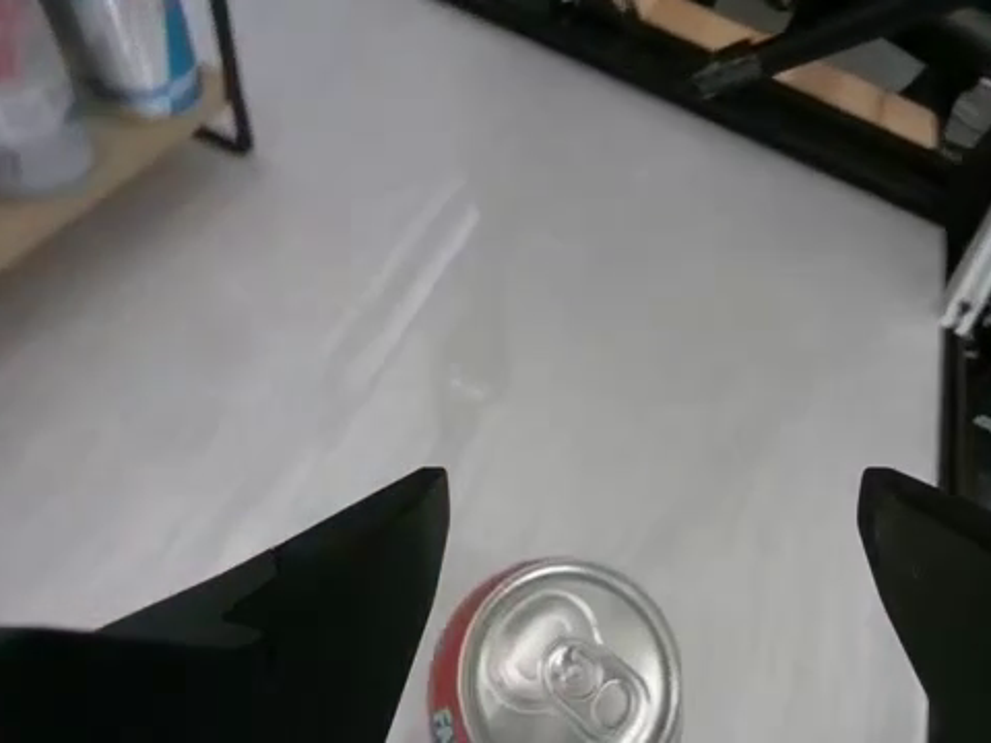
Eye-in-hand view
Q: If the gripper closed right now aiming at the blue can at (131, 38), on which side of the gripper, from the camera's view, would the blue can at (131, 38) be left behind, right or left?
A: left
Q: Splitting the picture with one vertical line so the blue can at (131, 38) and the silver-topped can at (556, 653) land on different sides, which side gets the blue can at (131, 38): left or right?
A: left
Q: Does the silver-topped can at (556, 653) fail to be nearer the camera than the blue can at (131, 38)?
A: no
